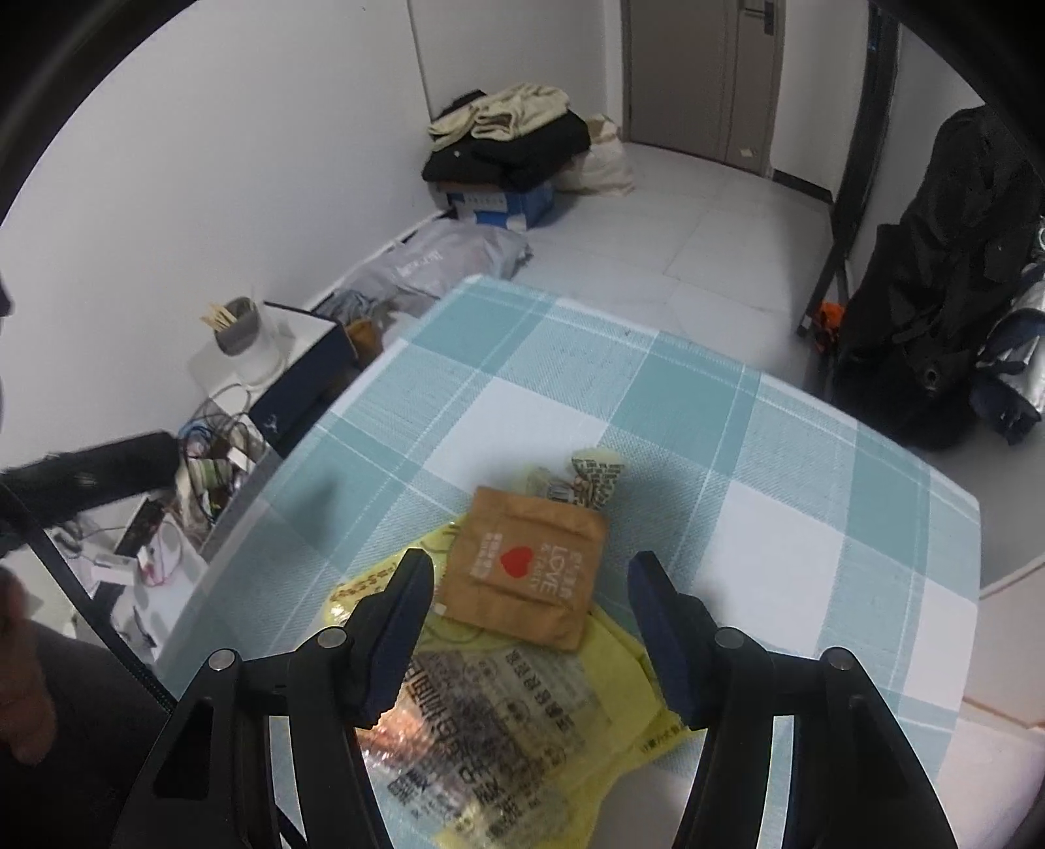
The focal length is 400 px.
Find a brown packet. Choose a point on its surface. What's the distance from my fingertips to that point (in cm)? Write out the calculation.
Where the fingertips would meet: at (536, 564), depth ≈ 12.9 cm
Brown packet: at (524, 558), depth ≈ 16.2 cm
Forward = object depth - fingertip depth = 16.2 - 12.9 = 3.3 cm
Right of the fingertips ≈ -0.5 cm
Down from the fingertips ≈ 0.7 cm
Straight-line distance = √(forward² + right² + down²) = √(3.3² + (-0.5)² + 0.7²) = 3.4 cm
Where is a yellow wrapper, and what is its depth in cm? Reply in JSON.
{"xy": [506, 741], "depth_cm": 11.7}
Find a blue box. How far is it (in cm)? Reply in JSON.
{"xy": [481, 204], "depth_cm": 111.1}
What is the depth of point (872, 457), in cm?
18.3
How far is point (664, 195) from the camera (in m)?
1.293
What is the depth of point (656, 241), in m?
1.086
